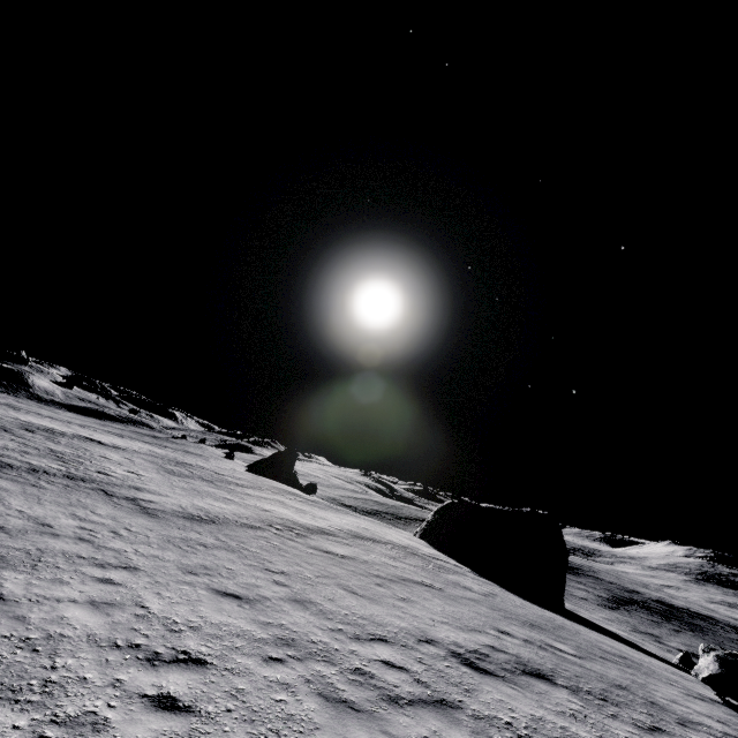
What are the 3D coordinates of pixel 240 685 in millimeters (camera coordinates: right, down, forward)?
(-1793, 4413, 5145)

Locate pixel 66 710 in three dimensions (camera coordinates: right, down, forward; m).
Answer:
(-3.22, 3.64, 3.93)

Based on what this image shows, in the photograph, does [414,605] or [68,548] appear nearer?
[68,548]

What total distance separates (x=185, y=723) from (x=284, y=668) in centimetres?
202

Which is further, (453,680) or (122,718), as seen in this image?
(453,680)

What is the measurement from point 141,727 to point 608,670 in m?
12.3

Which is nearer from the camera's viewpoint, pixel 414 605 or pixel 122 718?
pixel 122 718

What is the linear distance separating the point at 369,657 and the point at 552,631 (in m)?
9.61

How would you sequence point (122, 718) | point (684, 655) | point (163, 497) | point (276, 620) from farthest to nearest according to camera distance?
1. point (684, 655)
2. point (163, 497)
3. point (276, 620)
4. point (122, 718)

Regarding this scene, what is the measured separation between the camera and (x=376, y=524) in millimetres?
31969

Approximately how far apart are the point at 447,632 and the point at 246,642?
5.80 meters

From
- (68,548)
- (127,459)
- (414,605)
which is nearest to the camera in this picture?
(68,548)

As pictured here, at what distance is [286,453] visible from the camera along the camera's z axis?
71688 millimetres

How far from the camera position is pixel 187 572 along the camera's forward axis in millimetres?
9070

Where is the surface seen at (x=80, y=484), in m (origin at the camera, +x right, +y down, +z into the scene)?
(-12.70, 5.09, 16.22)

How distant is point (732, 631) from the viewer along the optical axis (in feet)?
193

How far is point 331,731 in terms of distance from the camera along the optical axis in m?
4.69

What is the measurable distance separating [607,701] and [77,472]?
75.7 ft

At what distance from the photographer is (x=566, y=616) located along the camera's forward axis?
17891 mm

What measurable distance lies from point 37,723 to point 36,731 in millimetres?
119

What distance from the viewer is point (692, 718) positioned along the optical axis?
8.66m

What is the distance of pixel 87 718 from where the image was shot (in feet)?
12.8

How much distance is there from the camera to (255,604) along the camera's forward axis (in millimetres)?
8148
